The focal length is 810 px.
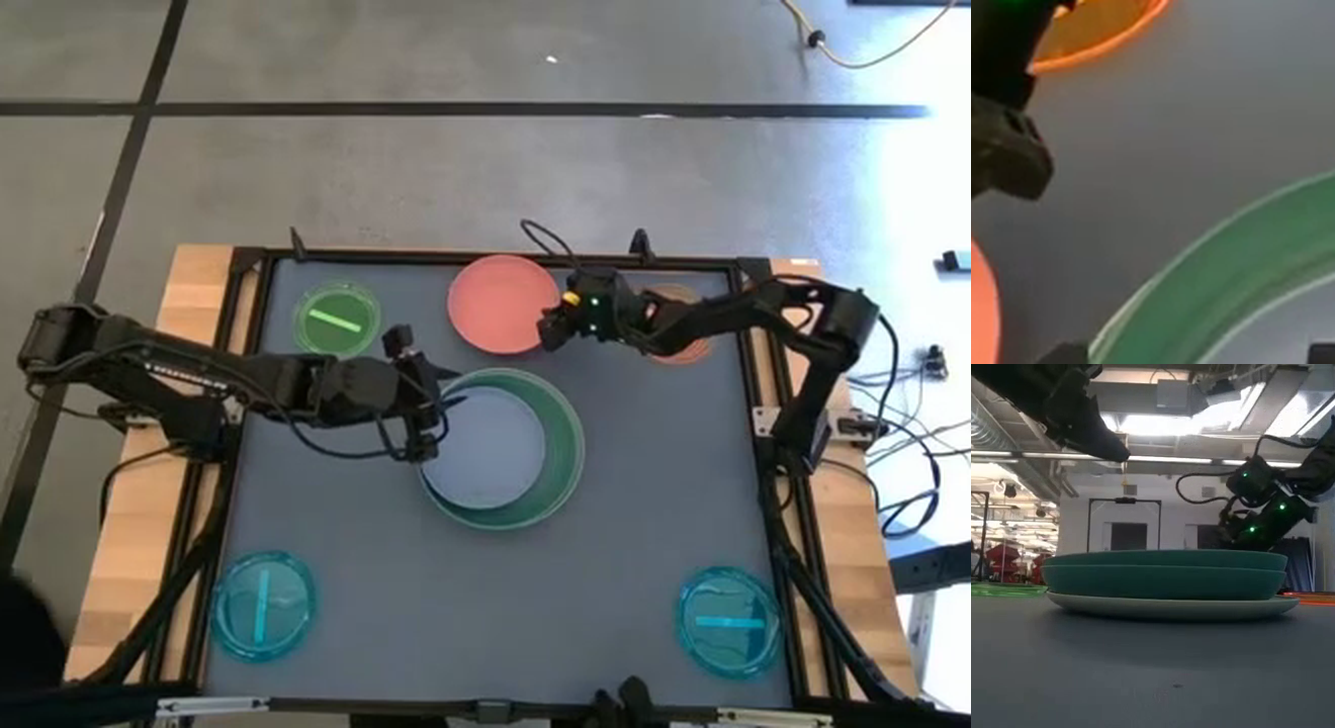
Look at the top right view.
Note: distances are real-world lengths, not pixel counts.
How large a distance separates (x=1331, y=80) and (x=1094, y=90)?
0.13m

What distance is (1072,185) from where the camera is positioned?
16.22 inches

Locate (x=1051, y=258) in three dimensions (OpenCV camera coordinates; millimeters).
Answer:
(-48, 36, 381)

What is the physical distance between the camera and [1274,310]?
0.31 meters

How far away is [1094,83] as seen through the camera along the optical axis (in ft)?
1.53

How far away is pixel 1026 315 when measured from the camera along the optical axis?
0.36m

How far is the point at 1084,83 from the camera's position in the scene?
46.8 centimetres

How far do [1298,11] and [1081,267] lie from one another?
20.4cm

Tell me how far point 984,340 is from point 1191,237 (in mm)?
103

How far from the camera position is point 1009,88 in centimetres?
30.2

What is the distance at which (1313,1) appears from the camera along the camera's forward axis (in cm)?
47.3

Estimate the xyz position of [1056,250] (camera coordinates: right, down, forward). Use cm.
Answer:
(-4.6, 3.3, 38.2)

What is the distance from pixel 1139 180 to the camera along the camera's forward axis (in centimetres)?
40.2

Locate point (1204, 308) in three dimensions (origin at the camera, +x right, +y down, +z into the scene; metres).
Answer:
(0.019, 0.049, 0.310)

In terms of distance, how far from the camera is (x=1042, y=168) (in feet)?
0.95
